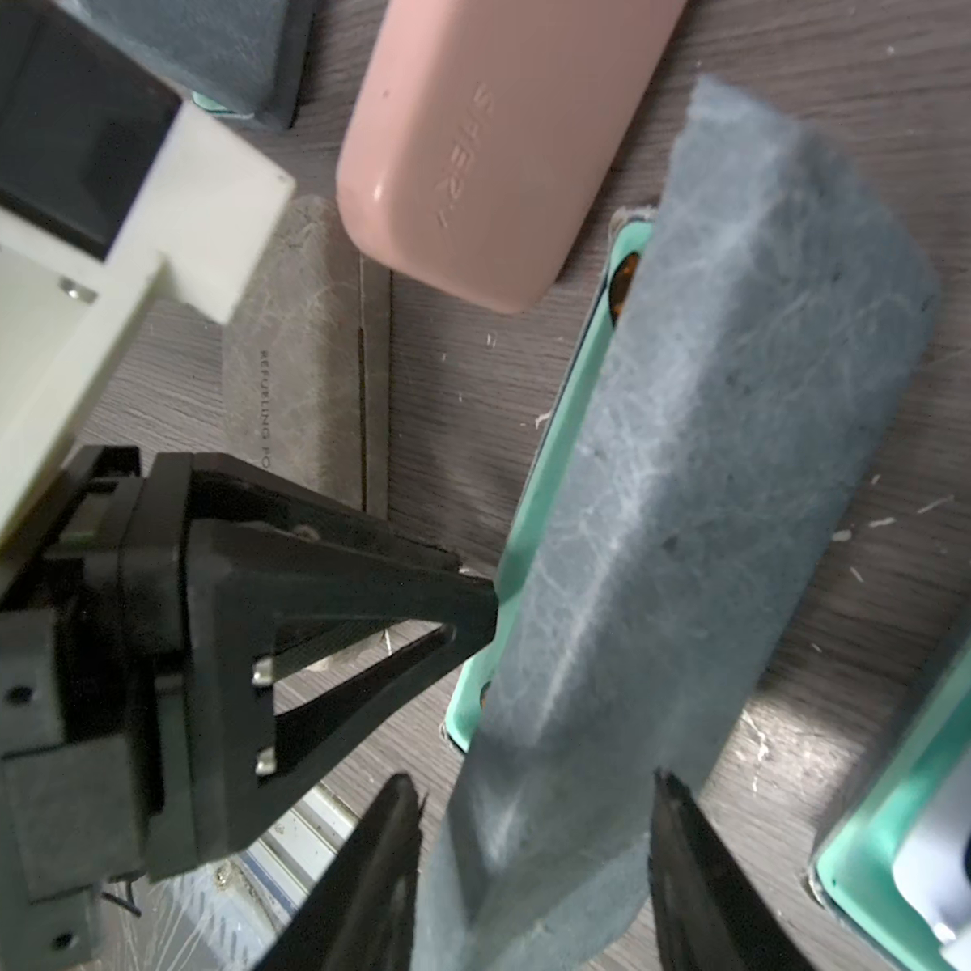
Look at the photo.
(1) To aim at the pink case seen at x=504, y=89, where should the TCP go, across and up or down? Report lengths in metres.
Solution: left 0.01, up 0.11
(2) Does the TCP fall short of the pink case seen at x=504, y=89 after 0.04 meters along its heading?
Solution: Yes
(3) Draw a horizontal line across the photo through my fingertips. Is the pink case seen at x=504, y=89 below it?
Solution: No
